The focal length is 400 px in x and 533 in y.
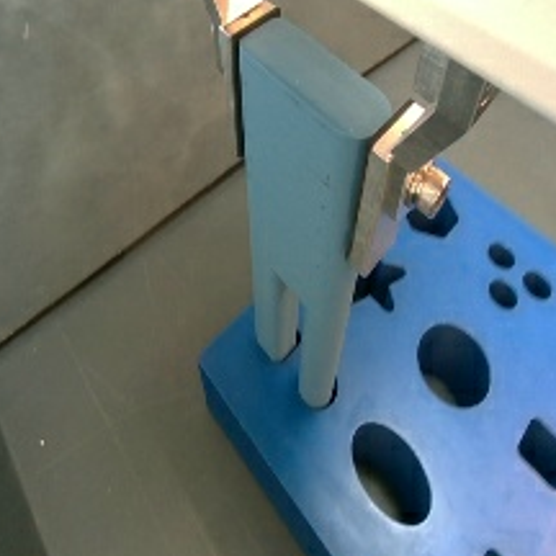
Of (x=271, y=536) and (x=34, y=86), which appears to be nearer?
(x=271, y=536)

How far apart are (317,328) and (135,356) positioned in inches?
6.84

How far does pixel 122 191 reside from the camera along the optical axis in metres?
0.334

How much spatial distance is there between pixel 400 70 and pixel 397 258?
0.918 feet

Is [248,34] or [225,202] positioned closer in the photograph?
[248,34]

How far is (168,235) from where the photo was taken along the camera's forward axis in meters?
0.356

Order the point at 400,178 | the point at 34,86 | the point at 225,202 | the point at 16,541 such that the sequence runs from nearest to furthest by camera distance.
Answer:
the point at 400,178, the point at 16,541, the point at 34,86, the point at 225,202

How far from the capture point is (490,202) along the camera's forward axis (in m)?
0.307

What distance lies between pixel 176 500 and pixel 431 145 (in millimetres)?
223

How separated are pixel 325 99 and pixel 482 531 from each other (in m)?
0.178

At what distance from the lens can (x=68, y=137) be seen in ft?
1.012

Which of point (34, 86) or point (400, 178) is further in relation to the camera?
point (34, 86)

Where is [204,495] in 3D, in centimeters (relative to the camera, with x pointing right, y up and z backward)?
(-4.6, -10.2, -25.3)

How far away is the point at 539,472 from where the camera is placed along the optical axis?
23.6cm

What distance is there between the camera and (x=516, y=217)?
0.299 m

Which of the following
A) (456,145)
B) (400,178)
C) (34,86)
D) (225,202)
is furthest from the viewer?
(456,145)

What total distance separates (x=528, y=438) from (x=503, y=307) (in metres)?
0.071

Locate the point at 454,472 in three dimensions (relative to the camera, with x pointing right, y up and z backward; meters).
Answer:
(0.093, -0.077, -0.212)

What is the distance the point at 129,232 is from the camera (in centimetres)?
34.1

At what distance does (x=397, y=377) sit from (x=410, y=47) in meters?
0.395

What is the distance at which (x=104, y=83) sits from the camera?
32.0cm

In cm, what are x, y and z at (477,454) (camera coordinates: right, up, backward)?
(10.7, -7.1, -21.6)

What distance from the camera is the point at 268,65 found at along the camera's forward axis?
0.417 ft
